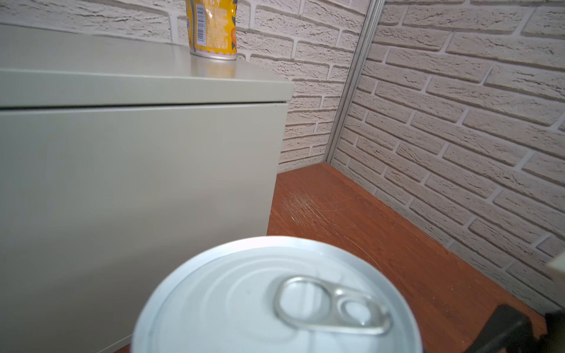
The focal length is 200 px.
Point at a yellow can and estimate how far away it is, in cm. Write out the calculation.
Position in the image: (210, 15)
Edge pixels: (187, 29), (235, 29)
Span in pixels = 235 - 187 = 48 px
Physical span: about 6.1 cm
Distance = focal length * physical span / span in pixels = 200 * 6.1 / 48 = 25.4 cm
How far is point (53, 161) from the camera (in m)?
0.145
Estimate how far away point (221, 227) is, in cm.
28.4
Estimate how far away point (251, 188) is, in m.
0.278
